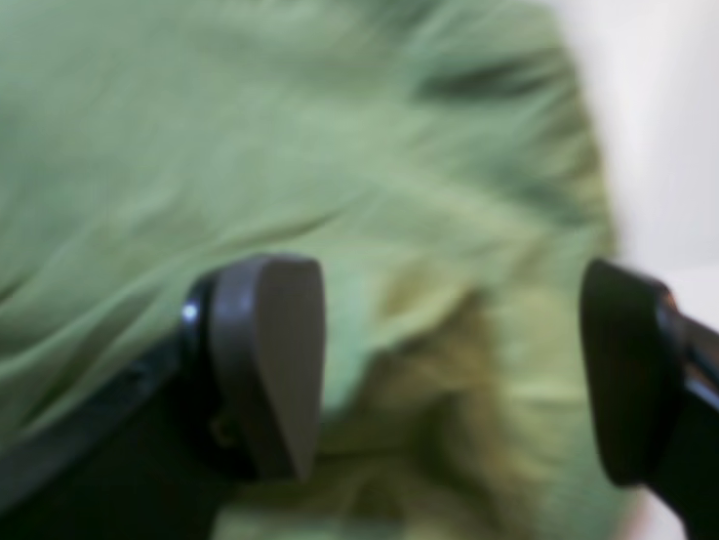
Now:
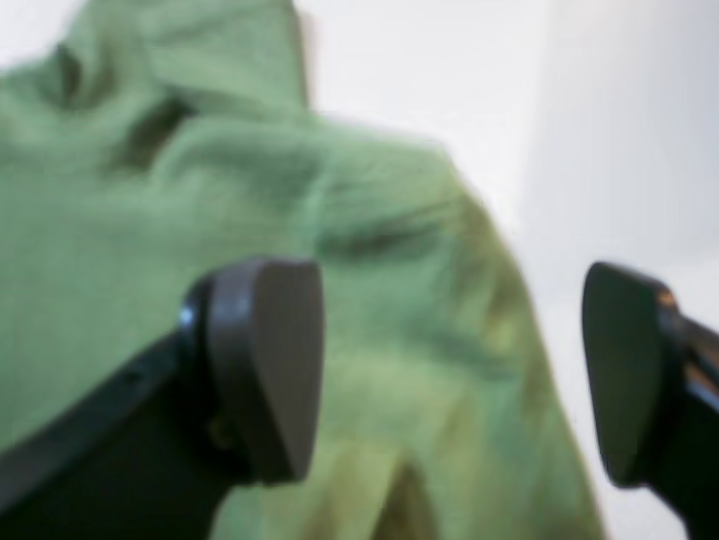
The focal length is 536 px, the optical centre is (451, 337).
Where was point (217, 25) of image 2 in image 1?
out of view
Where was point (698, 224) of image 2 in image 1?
out of view
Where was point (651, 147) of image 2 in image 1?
out of view
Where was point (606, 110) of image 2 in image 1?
out of view
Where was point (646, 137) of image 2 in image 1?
out of view
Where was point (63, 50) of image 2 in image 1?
out of view
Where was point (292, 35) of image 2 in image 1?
out of view
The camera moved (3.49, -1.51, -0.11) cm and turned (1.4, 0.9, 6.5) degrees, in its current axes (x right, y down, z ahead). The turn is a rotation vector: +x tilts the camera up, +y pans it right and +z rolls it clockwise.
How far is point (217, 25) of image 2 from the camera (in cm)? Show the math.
Same point in image 1: out of view, so can't triangulate
Estimated depth ≈ 25.6 cm
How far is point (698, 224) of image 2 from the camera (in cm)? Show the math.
Same point in image 1: out of view, so can't triangulate
Estimated depth ≈ 23.7 cm
